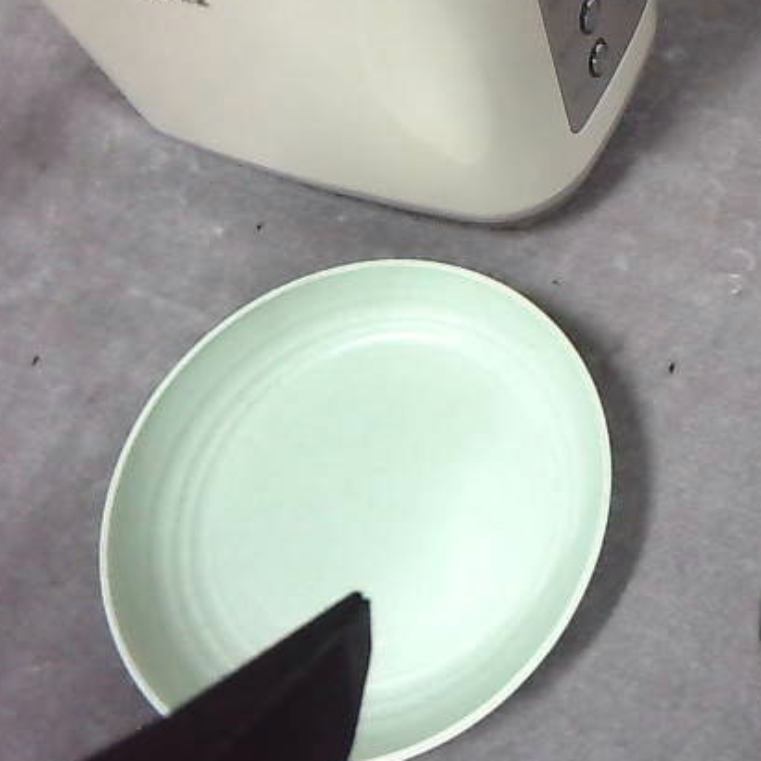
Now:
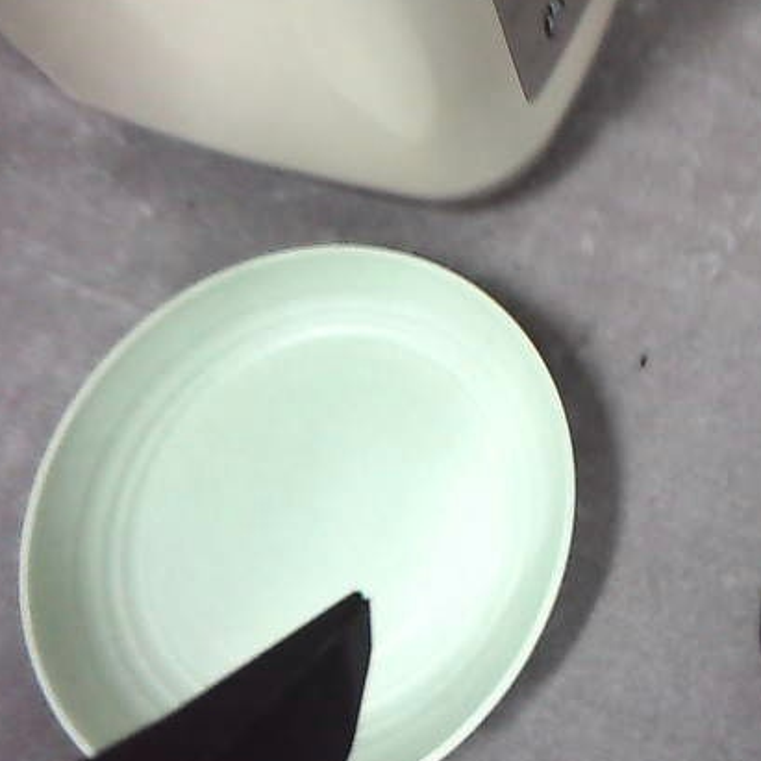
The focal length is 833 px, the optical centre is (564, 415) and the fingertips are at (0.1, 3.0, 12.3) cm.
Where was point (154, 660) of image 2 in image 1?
[217, 631]
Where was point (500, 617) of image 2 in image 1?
[538, 597]
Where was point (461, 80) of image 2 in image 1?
[517, 109]
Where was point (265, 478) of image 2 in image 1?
[323, 470]
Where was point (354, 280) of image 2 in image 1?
[410, 291]
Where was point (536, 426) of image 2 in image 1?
[575, 425]
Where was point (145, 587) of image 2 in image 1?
[210, 567]
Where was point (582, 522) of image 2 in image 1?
[615, 511]
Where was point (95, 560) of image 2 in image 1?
[166, 541]
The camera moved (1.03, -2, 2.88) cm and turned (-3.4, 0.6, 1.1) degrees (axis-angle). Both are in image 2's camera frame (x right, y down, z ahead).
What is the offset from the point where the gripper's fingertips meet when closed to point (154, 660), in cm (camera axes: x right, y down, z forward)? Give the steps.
In image 1: (217, 631)
Lens distortion: small
Corrected for the turn = (217, 631) rotated by (3.4, -0.6, -1.1) degrees = (215, 586)
Disparity in y = 586 - 660 = -74 px
Pixels from centre = 586 - 415 = 171 px
Depth = (focal length * move down - pixels from centre * move ahead) / disparity = (833 * (-2) - 171 * 2.88) / (-74) = (-1666 - 492.48) / (-74) = -2158.48 / (-74) = 29.2 cm
Right of the camera = (x - centre x) * depth / focal length = (154 - 564) * 29.2 / 833 = -14.4 cm
Down from the camera = (y - centre y) * depth / focal length = (660 - 415) * 29.2 / 833 = 8.6 cm
From the fingertips = (right, down, depth) - fingertips = (-14.4, 8.6, 29.2) - (0.1, 3.0, 12.3) = (-14.5, 5.6, 16.9) cm
Would closing now pinch that exact spot? no
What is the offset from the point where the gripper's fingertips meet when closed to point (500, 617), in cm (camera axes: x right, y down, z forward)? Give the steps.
In image 1: (538, 597)
Lens distortion: small
Corrected for the turn = (538, 597) rotated by (3.4, -0.6, -1.1) degrees = (533, 546)
Disparity in y = 546 - 617 = -71 px
Pixels from centre = 546 - 415 = 131 px
Depth = (focal length * move down - pixels from centre * move ahead) / disparity = (833 * (-2) - 131 * 2.88) / (-71) = (-1666 - 377.28) / (-71) = -2043.28 / (-71) = 28.8 cm
Right of the camera = (x - centre x) * depth / focal length = (500 - 564) * 28.8 / 833 = -2.2 cm
Down from the camera = (y - centre y) * depth / focal length = (617 - 415) * 28.8 / 833 = 7.0 cm
From the fingertips = (right, down, depth) - fingertips = (-2.2, 7.0, 28.8) - (0.1, 3.0, 12.3) = (-2.3, 4.0, 16.5) cm
Would closing now pinch that exact spot? no
